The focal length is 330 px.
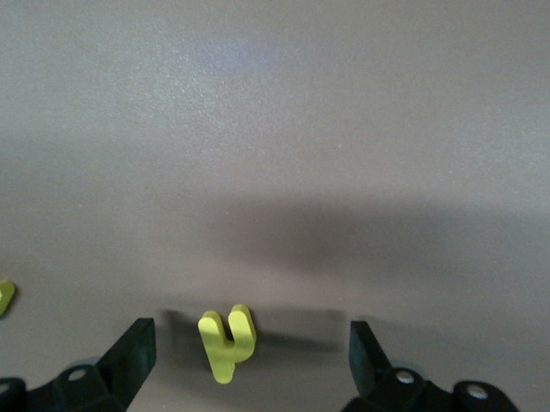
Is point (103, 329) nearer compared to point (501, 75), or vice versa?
point (501, 75)

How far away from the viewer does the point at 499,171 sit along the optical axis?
0.463 feet

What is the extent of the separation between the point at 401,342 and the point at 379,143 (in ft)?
0.30

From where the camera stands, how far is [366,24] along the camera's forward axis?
0.446 feet

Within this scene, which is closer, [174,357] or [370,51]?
[370,51]

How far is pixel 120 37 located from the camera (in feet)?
0.47

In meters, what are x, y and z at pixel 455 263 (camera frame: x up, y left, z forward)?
(-0.025, -0.080, 0.147)

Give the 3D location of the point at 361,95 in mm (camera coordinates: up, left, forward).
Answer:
(47, -36, 140)

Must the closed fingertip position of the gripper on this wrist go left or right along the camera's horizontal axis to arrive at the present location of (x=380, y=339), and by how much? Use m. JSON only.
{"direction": "right", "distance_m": 0.059}

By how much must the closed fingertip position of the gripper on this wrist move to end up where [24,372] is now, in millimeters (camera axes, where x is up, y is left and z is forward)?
(-24, 117, 3)

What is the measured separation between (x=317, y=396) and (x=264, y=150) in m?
0.12

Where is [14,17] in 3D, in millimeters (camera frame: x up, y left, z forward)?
(82, 113, 143)

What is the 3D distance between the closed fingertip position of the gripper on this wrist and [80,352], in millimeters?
88

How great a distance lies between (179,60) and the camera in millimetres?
142

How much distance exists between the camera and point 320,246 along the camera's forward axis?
0.491ft

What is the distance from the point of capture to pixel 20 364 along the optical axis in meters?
0.17

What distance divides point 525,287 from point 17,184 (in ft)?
0.78

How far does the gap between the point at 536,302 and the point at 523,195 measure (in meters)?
0.05

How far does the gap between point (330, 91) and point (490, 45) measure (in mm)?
67

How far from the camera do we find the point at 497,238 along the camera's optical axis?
14.5 cm

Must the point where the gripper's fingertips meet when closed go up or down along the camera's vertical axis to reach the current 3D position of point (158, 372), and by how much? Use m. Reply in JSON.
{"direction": "down", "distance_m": 0.022}

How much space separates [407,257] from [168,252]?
10.9cm

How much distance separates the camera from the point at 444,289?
14.9cm

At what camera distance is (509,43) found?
134 millimetres
